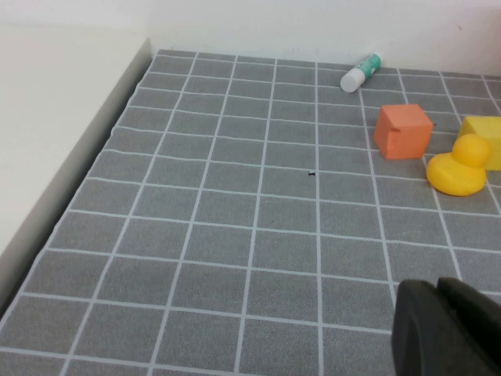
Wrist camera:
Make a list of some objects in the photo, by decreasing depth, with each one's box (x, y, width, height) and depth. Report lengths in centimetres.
green and white tube: [341, 53, 41, 39]; 53.1 cm
orange cube: [374, 104, 59, 56]; 42.1 cm
yellow block: [458, 117, 43, 54]; 41.5 cm
yellow rubber duck: [426, 134, 65, 63]; 39.2 cm

